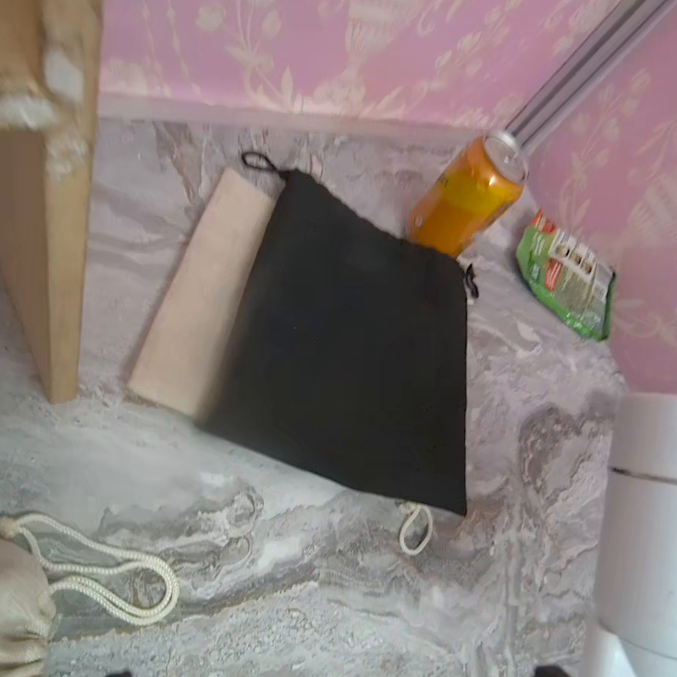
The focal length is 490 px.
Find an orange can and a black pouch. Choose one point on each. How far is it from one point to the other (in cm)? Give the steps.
Orange can: pixel (480, 184), depth ~ 42.5 cm
Black pouch: pixel (343, 375), depth ~ 38.9 cm
Offset in the image plane ~ 19.7 cm
Depth offset = 42.5 - 38.9 = 3.6 cm
Distance = sqrt(offset in the image plane**2 + depth offset**2) = sqrt(19.7**2 + 3.6**2) = 20.0 cm
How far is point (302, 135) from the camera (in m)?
0.491
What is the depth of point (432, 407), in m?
0.410
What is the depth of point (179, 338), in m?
0.348
